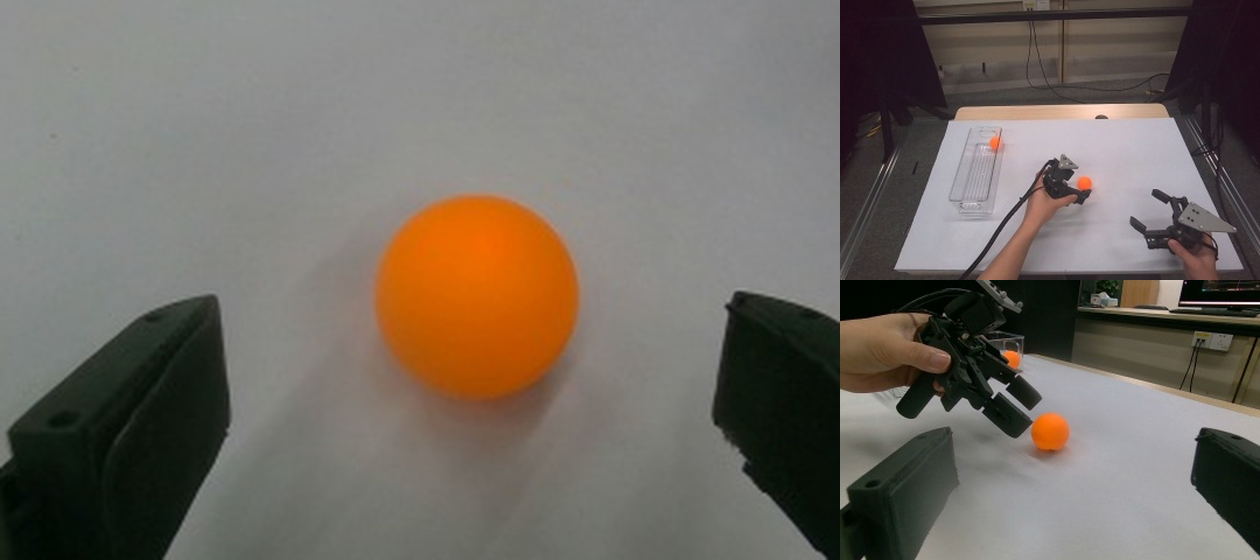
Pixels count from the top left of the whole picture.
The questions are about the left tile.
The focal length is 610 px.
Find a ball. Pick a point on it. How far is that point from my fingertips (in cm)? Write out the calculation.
Where the fingertips would meet: pixel (464, 328), depth ≈ 11.4 cm
Ball: pixel (477, 294), depth ≈ 10.5 cm
Ahead = object depth − fingertip depth = 10.5 − 11.4 = -0.9 cm
Right of the fingertips ≈ 0.2 cm
Down from the fingertips ≈ -0.6 cm
Total distance = √(ahead² + right² + down²) = √((-0.9)² + 0.2² + (-0.6)²) = 1.1 cm
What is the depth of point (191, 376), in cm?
8.0
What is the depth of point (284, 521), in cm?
11.6
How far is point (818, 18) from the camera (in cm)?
22.0
